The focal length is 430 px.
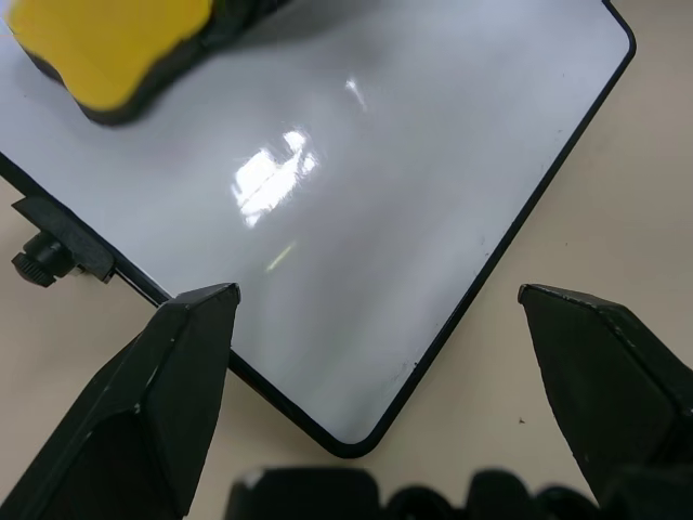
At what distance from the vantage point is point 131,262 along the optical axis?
131 mm

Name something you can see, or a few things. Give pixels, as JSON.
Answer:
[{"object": "eraser", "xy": [103, 44]}]

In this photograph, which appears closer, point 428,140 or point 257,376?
point 257,376

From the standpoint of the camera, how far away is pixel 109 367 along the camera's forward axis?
0.213ft

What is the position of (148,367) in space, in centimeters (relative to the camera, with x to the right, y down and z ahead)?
(-3.0, 1.6, 6.4)

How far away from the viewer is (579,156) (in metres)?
0.201

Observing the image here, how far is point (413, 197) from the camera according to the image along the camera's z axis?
6.68 inches

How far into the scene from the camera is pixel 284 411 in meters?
0.138

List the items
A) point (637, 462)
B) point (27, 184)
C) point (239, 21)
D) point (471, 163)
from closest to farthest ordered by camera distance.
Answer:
1. point (637, 462)
2. point (27, 184)
3. point (239, 21)
4. point (471, 163)

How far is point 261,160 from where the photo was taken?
15.1 cm

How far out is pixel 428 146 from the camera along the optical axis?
0.579 feet

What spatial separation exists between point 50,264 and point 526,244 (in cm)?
17.1

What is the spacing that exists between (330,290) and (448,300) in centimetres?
4.6

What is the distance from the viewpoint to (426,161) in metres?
0.175

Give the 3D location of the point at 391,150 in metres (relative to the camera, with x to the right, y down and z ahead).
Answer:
(0.018, -0.045, 0.171)

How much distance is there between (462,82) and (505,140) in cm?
3.2

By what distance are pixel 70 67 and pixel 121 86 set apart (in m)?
0.014

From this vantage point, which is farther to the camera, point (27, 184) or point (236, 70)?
point (236, 70)
